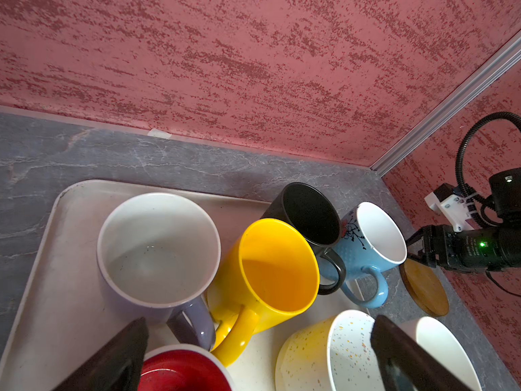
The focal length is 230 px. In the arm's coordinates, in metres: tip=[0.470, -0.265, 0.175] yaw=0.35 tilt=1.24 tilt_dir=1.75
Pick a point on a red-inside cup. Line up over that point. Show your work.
Red-inside cup: pixel (183, 377)
Going straight down, the gripper lands at: (197, 365)
Error right in the image: about 0.003 m
Error up in the image: about -0.001 m
Image right, in the arm's axes = (cos(yaw), sin(yaw)) = (cos(0.35), sin(0.35)) = (0.939, 0.343)
Image up, in the arm's axes = (-sin(yaw), cos(yaw)) = (-0.343, 0.939)
Move = error right * image right + error up * image up = 0.003 * (0.939, 0.343) + (-0.001) * (-0.343, 0.939) = (0.003, 0.000) m
Target = tip + move = (0.470, -0.265) + (0.003, 0.000) = (0.473, -0.265) m
Distance to move = sqrt(0.003^2 + 0.000^2) = 0.003 m
Lined up before the move (within 0.02 m)? 0.003 < 0.02, so yes
